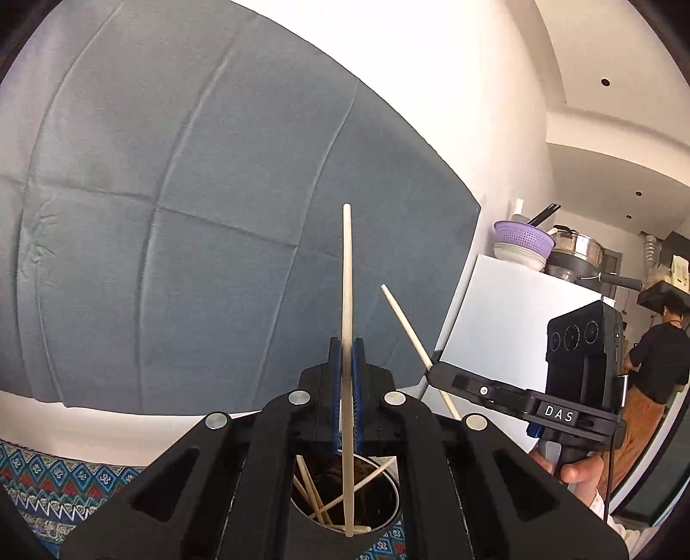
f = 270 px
**Question:** The point at (312, 340) — depth? Report lengths in centimeters. Format: JSON
**Answer:** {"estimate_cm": 45.4}

**Question:** The point at (315, 381) — depth? Report lengths in centimeters. Format: JSON
**Answer:** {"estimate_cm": 8.8}

**Question:** What's the depth to the point at (263, 309)? Report lengths in centimeters. Format: JSON
**Answer:** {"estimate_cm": 37.4}

**Question:** Tell me if the point at (299, 309) is beyond 80 cm from the camera. Format: JSON
**Answer:** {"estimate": false}

**Question:** How far off is the point at (452, 440) from whoever took this picture? Report lengths in centimeters. Format: JSON
**Answer:** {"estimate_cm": 6.4}

**Question:** Tell me the distance from the viewpoint to the point at (200, 126). Report lengths in centimeters. Format: JSON
**Answer:** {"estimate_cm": 24.1}

**Question:** the depth at the point at (529, 234)? Report lengths in centimeters. Format: JSON
**Answer:** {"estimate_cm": 66.5}

